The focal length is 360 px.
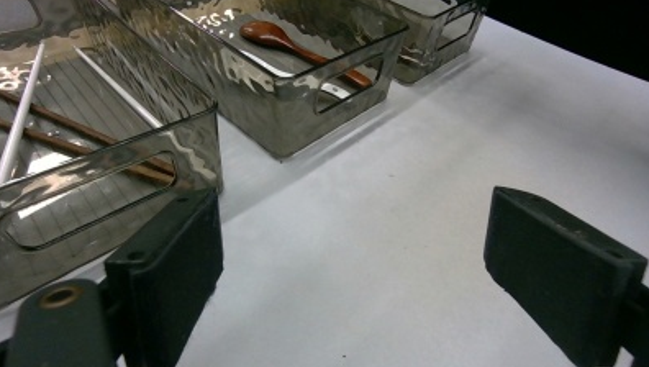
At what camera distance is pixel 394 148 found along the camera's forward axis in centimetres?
31.8

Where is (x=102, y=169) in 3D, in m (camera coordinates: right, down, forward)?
(-0.112, -0.007, 0.178)

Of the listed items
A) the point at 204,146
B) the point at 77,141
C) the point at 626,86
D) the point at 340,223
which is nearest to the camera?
the point at 204,146

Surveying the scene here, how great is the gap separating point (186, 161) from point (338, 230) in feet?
0.36

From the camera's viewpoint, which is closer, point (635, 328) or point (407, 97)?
point (635, 328)

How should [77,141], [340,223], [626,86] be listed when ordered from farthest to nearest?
[626,86], [77,141], [340,223]

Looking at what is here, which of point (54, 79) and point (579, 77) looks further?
point (579, 77)

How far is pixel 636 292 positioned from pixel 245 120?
27.0cm

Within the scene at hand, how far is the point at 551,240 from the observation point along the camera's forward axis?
0.07 metres

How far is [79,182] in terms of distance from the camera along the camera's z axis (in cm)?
17.4

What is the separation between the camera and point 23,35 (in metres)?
0.33

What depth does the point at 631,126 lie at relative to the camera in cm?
38.4

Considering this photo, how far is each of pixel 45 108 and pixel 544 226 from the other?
36.0 centimetres

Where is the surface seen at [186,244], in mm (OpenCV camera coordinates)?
(-29, 13, 75)

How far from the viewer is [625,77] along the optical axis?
0.46 metres

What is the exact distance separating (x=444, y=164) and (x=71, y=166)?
267 mm

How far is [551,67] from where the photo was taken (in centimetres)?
46.1

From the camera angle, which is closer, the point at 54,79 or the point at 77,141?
the point at 77,141

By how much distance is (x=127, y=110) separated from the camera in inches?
12.13

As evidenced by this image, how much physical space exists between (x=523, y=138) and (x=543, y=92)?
0.11 meters

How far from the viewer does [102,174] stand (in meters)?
0.18

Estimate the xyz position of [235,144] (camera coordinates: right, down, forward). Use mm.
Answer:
(-74, -32, 297)

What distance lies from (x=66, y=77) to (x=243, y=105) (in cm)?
18.8
